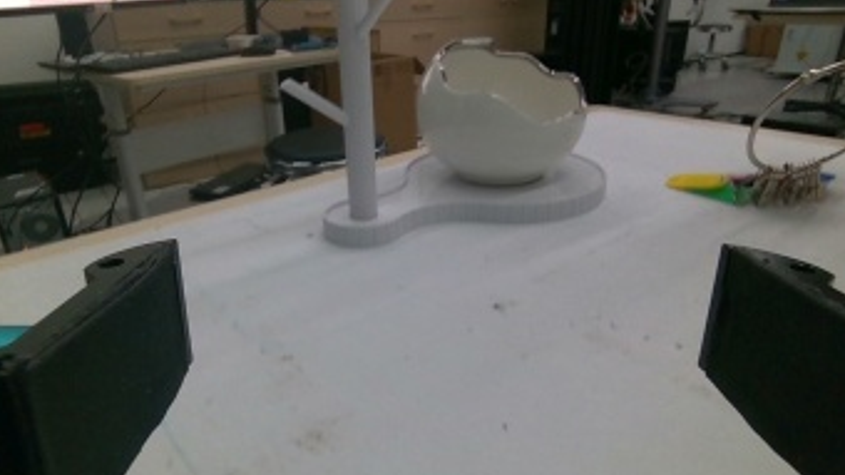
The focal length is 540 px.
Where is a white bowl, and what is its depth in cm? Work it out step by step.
Position in the image: (500, 105)
Endpoints: (420, 88), (573, 145)
Span in pixels = sqrt((573 - 420)**2 + (145 - 88)**2) = 163 px
Actual span ~ 12.7 cm
Depth = focal length * actual span / span in pixels = 540 * 12.7 / 163 = 42.1 cm
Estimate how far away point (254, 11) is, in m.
1.925
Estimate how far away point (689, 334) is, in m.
0.268
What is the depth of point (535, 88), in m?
0.478
